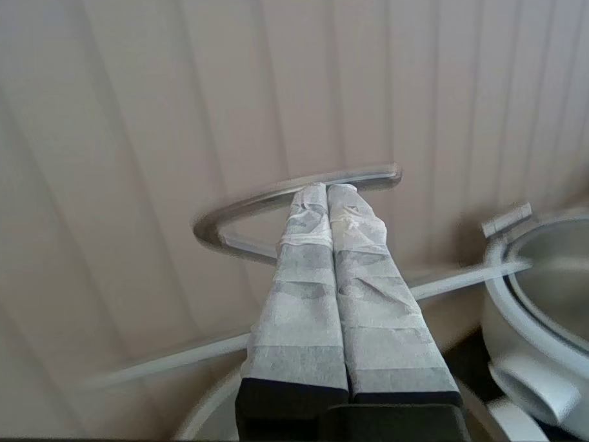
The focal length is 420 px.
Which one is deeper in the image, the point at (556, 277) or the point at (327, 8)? The point at (556, 277)
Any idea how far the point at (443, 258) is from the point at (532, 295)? Approximately 14.5 centimetres
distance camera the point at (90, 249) Approximately 41.6 centimetres
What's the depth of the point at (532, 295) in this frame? Approximately 58.6 centimetres
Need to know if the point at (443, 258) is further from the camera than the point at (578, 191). No
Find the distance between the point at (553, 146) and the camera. Approximately 72.0 centimetres
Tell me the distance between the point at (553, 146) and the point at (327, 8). Approximately 50.7 centimetres
